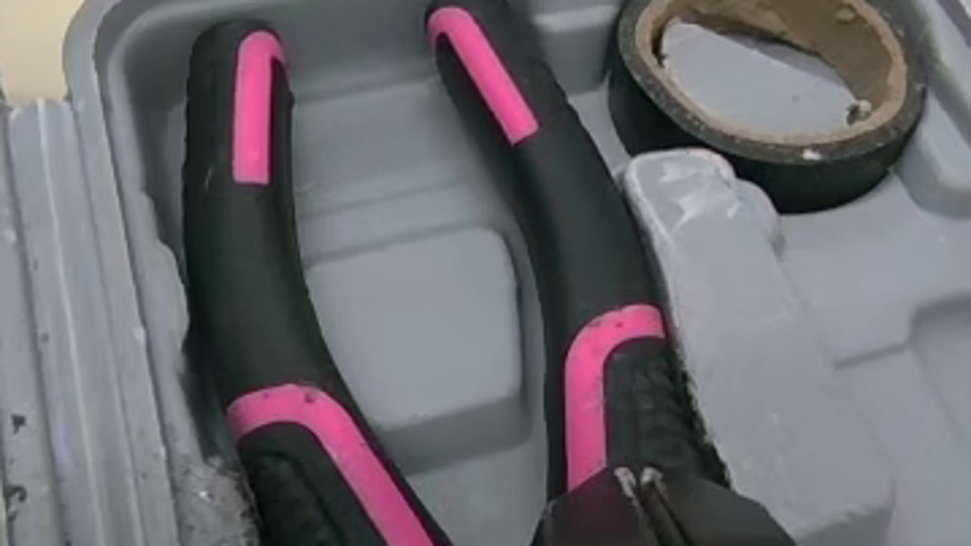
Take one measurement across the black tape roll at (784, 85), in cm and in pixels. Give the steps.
True size: about 4.1 cm
Opposite edges: (621, 20), (909, 136)
Size in the image = sqrt((909 - 621)^2 + (136 - 20)^2) = 310 px
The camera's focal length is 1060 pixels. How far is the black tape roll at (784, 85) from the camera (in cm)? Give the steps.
Distance = focal length * true size / size in the image = 1060 * 4.1 / 310 = 14.0 cm
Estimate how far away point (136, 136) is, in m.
0.129
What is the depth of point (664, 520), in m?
0.086
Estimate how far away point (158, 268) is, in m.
0.120
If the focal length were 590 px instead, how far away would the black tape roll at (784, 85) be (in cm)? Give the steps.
Distance = focal length * true size / size in the image = 590 * 4.1 / 310 = 7.8 cm
